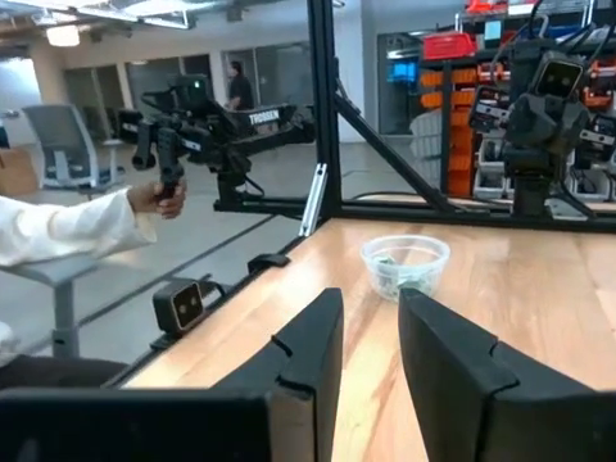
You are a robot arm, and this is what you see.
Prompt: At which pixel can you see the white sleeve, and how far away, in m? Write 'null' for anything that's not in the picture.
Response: [31, 231], 0.765 meters

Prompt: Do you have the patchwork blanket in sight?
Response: No.

